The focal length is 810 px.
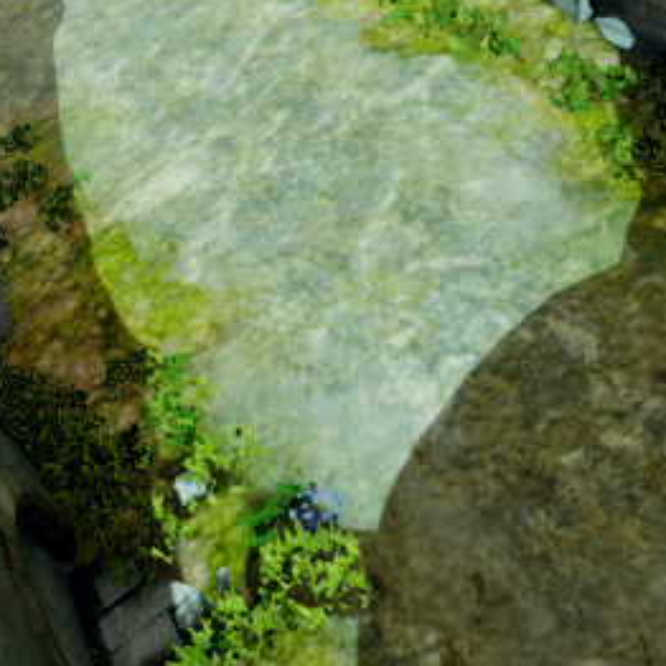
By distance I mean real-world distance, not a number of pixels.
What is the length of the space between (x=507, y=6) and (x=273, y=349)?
859 centimetres

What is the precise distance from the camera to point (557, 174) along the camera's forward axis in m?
12.8

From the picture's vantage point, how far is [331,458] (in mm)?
10759

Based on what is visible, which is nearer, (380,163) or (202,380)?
(202,380)

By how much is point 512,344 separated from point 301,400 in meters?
2.86

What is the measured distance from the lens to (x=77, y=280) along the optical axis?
13.7m

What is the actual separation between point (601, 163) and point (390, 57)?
4.77 meters

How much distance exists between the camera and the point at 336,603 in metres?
9.58

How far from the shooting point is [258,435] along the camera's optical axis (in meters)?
11.1

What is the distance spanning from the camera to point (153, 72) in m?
17.8

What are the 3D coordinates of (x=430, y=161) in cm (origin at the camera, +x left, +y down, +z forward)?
(-159, -288, 1323)

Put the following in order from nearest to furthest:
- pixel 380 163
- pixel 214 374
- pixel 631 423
1. pixel 631 423
2. pixel 214 374
3. pixel 380 163

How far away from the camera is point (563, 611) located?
9.26 meters

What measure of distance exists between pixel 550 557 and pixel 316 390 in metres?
3.42

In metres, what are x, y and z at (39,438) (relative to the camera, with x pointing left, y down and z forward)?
(3.94, 1.32, 11.14)

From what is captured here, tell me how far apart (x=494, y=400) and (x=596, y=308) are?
197 centimetres

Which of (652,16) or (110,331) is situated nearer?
(110,331)

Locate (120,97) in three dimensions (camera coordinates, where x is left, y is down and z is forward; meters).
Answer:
(4.82, -5.32, 17.46)

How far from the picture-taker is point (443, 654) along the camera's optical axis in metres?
9.07

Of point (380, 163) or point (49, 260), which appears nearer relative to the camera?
point (380, 163)

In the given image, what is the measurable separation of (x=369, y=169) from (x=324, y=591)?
6610mm

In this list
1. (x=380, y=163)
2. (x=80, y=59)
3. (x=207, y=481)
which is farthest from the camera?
(x=80, y=59)

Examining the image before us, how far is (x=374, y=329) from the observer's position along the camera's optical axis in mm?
11419
